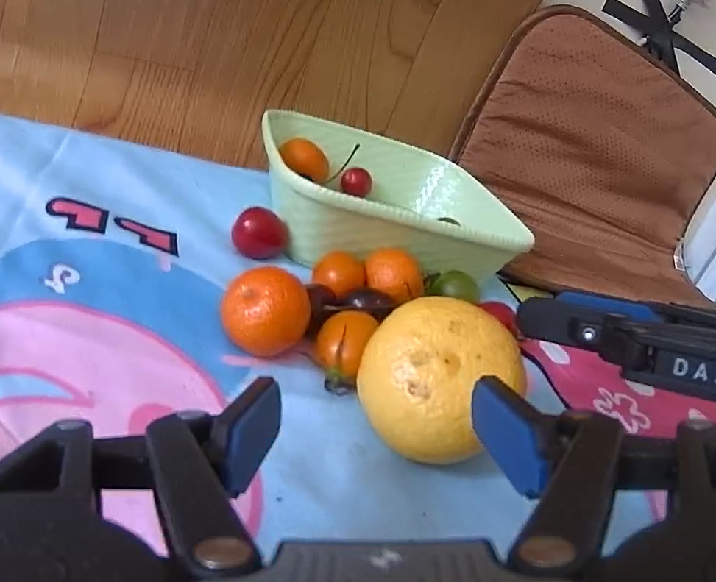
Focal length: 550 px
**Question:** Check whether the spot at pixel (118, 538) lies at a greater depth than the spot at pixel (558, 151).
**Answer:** no

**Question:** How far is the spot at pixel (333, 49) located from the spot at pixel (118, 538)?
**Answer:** 16.9 inches

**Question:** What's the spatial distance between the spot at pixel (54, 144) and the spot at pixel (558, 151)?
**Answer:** 17.8 inches

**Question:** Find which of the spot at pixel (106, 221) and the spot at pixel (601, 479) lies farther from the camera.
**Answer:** the spot at pixel (106, 221)

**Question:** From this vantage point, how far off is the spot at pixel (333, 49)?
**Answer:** 16.7 inches

